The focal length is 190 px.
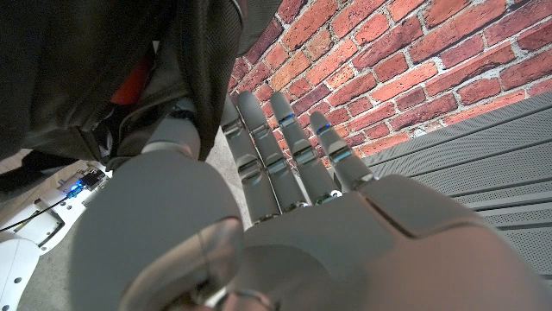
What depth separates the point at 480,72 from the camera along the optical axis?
0.551m

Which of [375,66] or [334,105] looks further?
[334,105]

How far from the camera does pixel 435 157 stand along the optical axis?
1284 mm

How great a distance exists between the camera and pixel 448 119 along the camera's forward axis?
0.652m

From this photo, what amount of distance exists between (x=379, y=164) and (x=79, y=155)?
1727 mm

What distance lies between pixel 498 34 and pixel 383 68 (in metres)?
0.252

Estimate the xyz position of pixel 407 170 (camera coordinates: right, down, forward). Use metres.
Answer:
(0.977, 0.067, 1.382)

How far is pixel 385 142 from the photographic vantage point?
812 mm

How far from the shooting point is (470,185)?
1.112 m

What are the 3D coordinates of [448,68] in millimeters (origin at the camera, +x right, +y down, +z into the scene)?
(521, -249, 568)

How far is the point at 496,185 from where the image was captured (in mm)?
1040

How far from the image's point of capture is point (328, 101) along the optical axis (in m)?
0.774

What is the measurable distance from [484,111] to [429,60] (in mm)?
240

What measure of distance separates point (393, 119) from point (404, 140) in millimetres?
105

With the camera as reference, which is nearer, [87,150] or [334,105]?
[87,150]

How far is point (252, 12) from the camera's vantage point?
1.139 ft

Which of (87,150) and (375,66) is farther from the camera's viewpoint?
(375,66)
